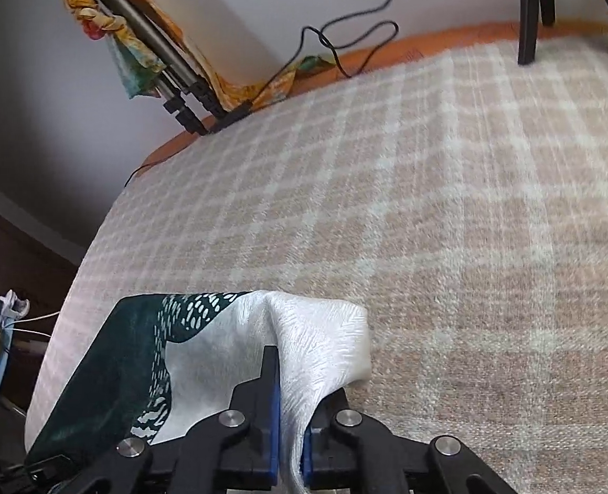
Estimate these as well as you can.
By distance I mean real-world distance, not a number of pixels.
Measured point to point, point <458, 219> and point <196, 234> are 22.1 centimeters apart.
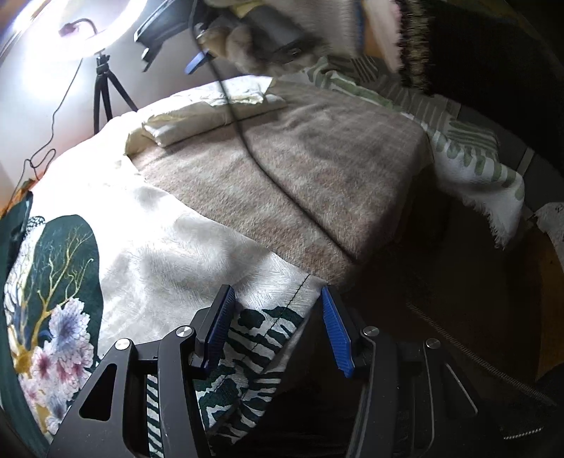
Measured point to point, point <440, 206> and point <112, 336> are 68.3 centimeters apart.
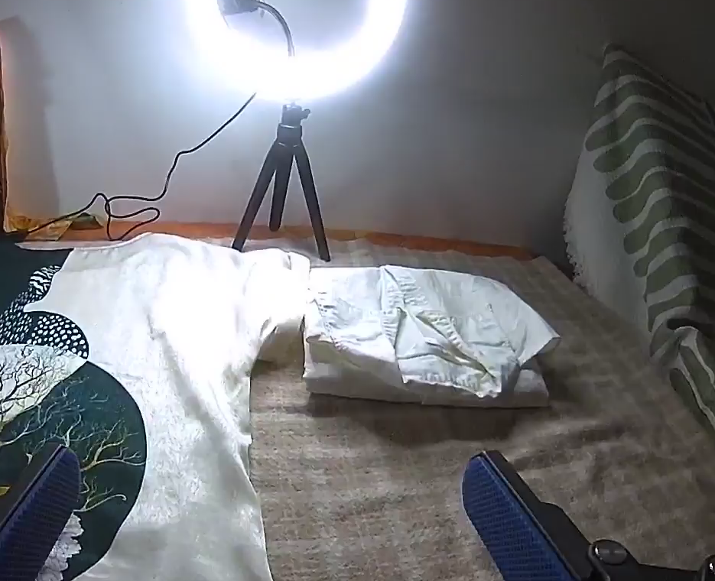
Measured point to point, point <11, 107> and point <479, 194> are 74.4 centimeters apart.
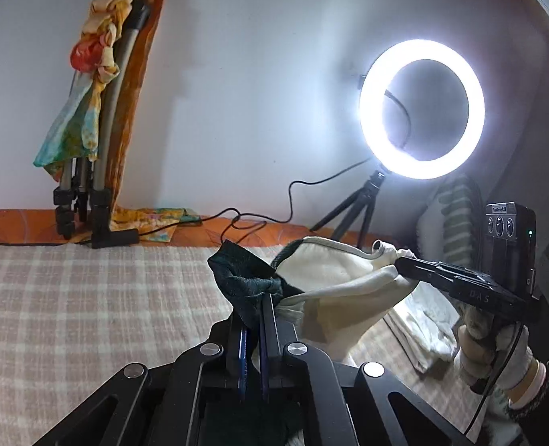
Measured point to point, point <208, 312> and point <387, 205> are 59.4 centimeters apart.
